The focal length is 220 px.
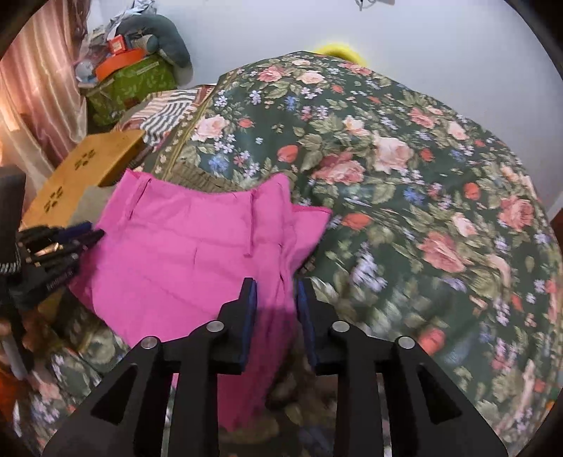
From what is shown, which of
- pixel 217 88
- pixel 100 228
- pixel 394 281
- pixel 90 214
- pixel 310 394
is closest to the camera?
pixel 310 394

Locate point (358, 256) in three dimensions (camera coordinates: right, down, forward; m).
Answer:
(0.053, 0.015, 0.131)

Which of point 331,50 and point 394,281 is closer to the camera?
point 394,281

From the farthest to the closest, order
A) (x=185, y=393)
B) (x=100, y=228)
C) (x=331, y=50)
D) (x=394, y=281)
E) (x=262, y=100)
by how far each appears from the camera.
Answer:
(x=331, y=50), (x=262, y=100), (x=100, y=228), (x=394, y=281), (x=185, y=393)

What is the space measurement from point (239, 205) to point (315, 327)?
0.117m

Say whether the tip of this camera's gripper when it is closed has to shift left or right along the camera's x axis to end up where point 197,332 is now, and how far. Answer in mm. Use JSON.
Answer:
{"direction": "left", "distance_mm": 30}

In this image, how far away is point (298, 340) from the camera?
0.349ft

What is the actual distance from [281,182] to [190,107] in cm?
56.5

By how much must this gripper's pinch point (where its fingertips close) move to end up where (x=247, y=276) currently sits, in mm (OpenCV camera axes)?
(-19, -9, 5)

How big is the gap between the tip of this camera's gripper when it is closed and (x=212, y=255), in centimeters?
5.4

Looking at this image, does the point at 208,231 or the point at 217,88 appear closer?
the point at 208,231

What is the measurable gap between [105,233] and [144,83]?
46.73 inches

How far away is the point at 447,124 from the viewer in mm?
248

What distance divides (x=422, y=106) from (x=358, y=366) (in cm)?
42.6

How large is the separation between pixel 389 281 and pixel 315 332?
61mm

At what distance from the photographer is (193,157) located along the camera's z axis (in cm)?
26.4

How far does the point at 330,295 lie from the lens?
0.433 feet

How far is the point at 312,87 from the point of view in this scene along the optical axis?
26.3 cm

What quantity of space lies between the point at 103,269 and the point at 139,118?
1.868ft

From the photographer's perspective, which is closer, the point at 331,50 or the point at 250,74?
the point at 250,74

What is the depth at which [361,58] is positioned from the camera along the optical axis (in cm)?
73.3

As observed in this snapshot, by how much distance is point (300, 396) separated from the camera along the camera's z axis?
8.5cm

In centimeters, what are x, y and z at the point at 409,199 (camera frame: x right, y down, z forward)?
(14.8, -3.7, 20.6)

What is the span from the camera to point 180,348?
6.8 cm

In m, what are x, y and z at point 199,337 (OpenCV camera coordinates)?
(-0.027, 0.038, 0.069)

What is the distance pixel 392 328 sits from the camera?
91 millimetres

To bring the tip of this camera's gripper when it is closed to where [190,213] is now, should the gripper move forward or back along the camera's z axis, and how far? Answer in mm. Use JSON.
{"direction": "forward", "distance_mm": 50}
